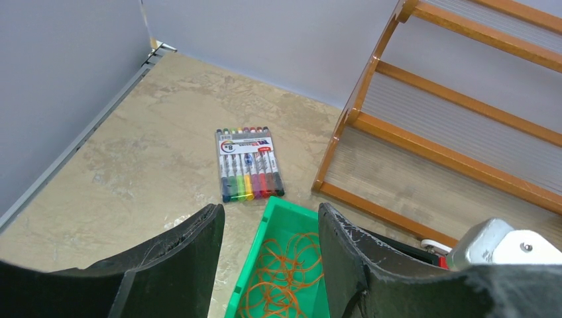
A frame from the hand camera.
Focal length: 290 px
**Which object has the greater depth, point x=341, y=247 or the marker pack @ x=248, y=161?**
The marker pack @ x=248, y=161

**Please report the distance between the lens and point x=362, y=187. Answer in inches.**
Around 20.1 in

**Could you estimate how far point x=270, y=67 is from the camera (inches)?**
Around 23.2 in

**What's the range from the camera to point x=20, y=22 (inches)?**
Around 14.2 in

**From the camera, how far is point x=439, y=40 (inches)?**
Around 16.9 in

**Estimate the camera's range to point x=24, y=86. Answer in inches.**
Around 15.4 in

**From the camera, how far is point x=81, y=220 (inches)?**
Around 15.8 in

**what is distance between point x=439, y=40 and the marker pack @ x=248, y=161
Answer in inches.**
Around 14.0 in

